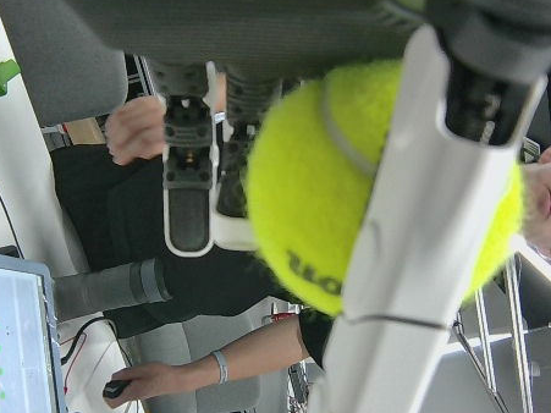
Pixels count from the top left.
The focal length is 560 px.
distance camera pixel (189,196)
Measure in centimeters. 19.9 cm.
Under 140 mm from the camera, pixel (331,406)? Yes.
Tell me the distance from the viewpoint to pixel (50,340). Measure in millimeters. 767 mm.
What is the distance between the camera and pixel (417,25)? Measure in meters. 0.084 m.
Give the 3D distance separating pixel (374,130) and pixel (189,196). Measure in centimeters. 11.3 cm.
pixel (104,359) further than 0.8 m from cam Yes.
